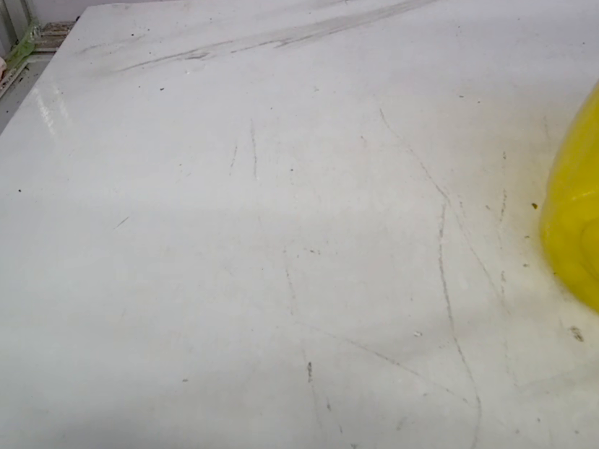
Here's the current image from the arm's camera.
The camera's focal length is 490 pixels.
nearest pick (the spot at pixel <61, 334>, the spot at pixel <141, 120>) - The spot at pixel <61, 334>
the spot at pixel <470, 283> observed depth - 220 millimeters
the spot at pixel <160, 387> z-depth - 180 millimeters
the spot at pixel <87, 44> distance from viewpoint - 358 millimeters
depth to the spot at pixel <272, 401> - 180 millimeters
